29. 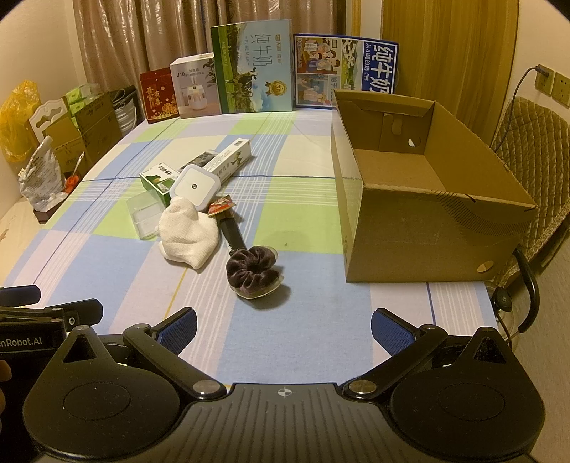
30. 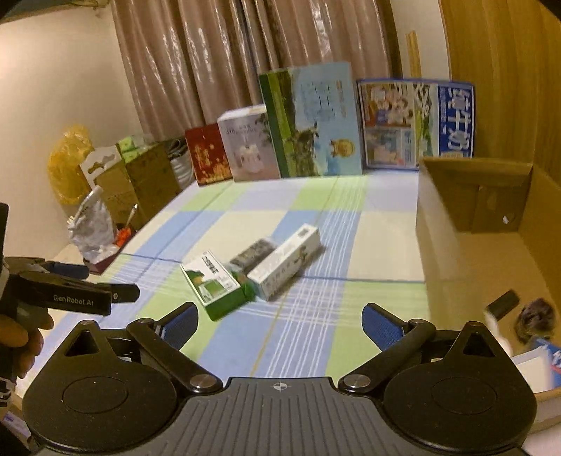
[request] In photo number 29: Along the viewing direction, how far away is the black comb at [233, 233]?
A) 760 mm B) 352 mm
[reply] B)
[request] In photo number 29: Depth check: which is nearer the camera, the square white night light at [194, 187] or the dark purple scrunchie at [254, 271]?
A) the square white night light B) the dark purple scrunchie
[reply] B)
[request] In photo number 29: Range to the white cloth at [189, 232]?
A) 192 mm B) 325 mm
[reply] B)
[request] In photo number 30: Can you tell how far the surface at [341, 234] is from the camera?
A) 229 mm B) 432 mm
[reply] B)
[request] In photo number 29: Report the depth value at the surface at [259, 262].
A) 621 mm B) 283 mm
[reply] B)
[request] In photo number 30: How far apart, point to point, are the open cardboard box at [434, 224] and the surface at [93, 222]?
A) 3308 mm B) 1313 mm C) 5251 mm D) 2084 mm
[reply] B)
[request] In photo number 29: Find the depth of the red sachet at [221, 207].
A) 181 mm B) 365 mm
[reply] B)
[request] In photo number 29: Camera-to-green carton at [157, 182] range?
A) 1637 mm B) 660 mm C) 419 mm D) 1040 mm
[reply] C)
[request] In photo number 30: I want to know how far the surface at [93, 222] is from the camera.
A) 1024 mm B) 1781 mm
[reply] A)
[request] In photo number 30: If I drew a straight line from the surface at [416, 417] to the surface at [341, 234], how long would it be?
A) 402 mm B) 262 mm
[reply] A)
